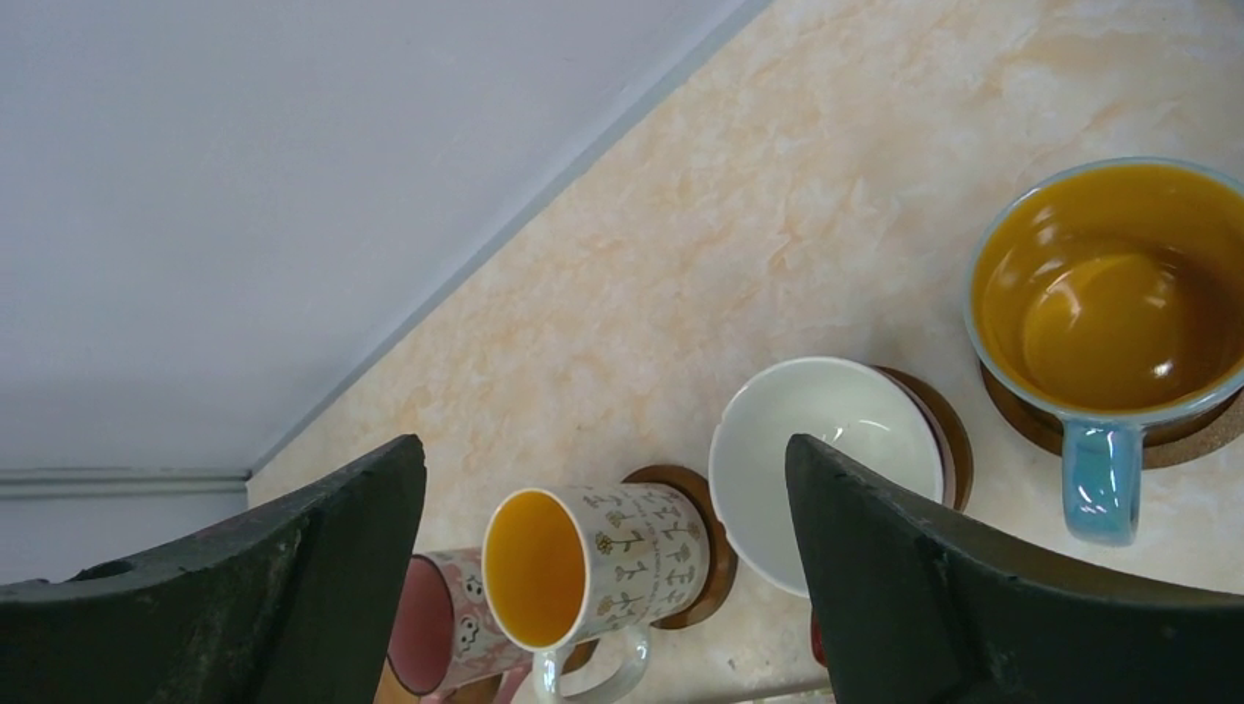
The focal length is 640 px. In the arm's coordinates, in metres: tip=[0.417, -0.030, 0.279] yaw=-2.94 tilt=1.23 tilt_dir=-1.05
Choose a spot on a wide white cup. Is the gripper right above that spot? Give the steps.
Wide white cup: pixel (826, 396)
Where the gripper would land: (931, 483)
Offset right in the image ~ -0.032 m
Offset up in the image ~ 0.043 m
Image right, in the arm's axes = (cos(yaw), sin(yaw)) = (cos(-2.94), sin(-2.94)) = (-0.980, -0.200)
Image up, in the arm's axes = (-sin(yaw), cos(yaw)) = (0.200, -0.980)
Move = offset right * image right + offset up * image up = -0.032 * (-0.980, -0.200) + 0.043 * (0.200, -0.980) = (0.040, -0.036) m
New position = tip + move = (0.417, -0.030) + (0.040, -0.036) = (0.457, -0.066) m
Distance to move = sqrt(0.040**2 + (-0.036)**2) = 0.054 m
Lined up (within 0.02 m)? 0.054 >= 0.02, so no
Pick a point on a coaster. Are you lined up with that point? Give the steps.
Coaster: pixel (671, 475)
Where the gripper would land: (931, 483)
Offset right in the image ~ -0.165 m
Offset up in the image ~ 0.009 m
Image right, in the arm's axes = (cos(yaw), sin(yaw)) = (cos(-2.94), sin(-2.94)) = (-0.980, -0.200)
Image up, in the arm's axes = (-sin(yaw), cos(yaw)) = (0.200, -0.980)
Move = offset right * image right + offset up * image up = -0.165 * (-0.980, -0.200) + 0.009 * (0.200, -0.980) = (0.164, 0.024) m
New position = tip + move = (0.417, -0.030) + (0.164, 0.024) = (0.581, -0.006) m
Distance to move = sqrt(0.164**2 + 0.024**2) = 0.166 m
Lined up (within 0.02 m)? 0.166 >= 0.02, so no
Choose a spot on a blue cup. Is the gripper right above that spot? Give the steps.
Blue cup: pixel (1103, 307)
Where the gripper would land: (931, 483)
Offset right in the image ~ 0.089 m
Offset up in the image ~ 0.077 m
Image right, in the arm's axes = (cos(yaw), sin(yaw)) = (cos(-2.94), sin(-2.94)) = (-0.980, -0.200)
Image up, in the arm's axes = (-sin(yaw), cos(yaw)) = (0.200, -0.980)
Move = offset right * image right + offset up * image up = 0.089 * (-0.980, -0.200) + 0.077 * (0.200, -0.980) = (-0.072, -0.093) m
New position = tip + move = (0.417, -0.030) + (-0.072, -0.093) = (0.345, -0.123) m
Distance to move = sqrt((-0.072)**2 + (-0.093)**2) = 0.118 m
Lined up (within 0.02 m)? 0.118 >= 0.02, so no
